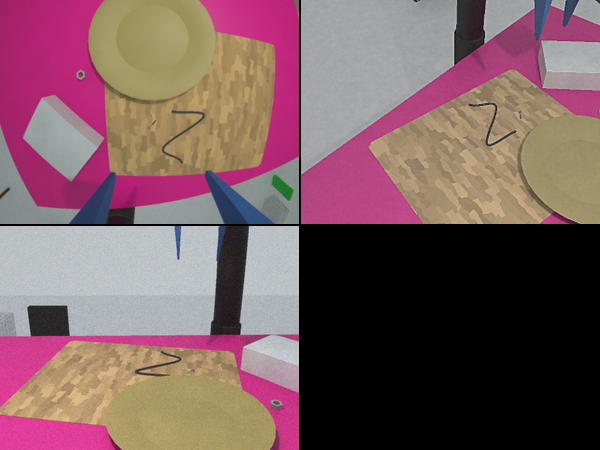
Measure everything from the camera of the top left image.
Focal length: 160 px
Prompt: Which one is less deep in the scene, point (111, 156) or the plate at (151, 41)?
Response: The plate at (151, 41).

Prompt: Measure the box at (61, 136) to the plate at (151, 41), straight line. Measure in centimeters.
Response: About 27.6 centimeters.

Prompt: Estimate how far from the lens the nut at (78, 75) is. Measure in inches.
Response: About 13.0 inches.

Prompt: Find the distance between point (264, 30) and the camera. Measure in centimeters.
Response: About 31.5 centimeters.

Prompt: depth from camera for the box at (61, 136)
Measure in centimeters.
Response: About 30.6 centimeters.

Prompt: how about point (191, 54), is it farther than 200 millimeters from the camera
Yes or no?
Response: Yes.

